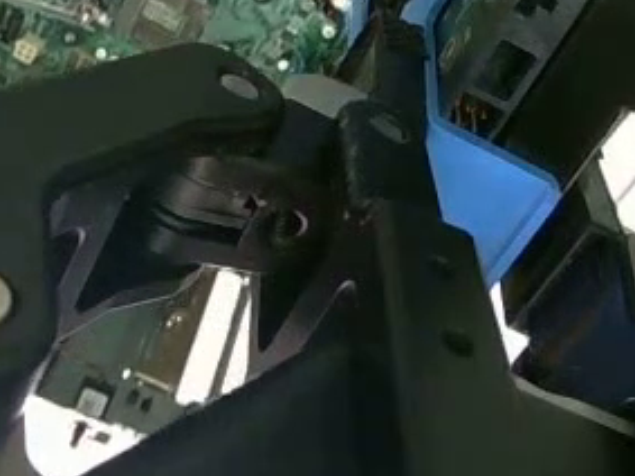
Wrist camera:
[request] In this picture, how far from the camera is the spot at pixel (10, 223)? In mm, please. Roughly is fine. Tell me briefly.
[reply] Around 77 mm.
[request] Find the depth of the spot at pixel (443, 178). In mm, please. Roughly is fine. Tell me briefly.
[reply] About 121 mm.
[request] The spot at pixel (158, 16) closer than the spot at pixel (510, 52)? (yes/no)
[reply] No
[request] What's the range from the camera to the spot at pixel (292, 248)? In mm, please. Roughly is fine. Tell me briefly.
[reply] Roughly 111 mm.
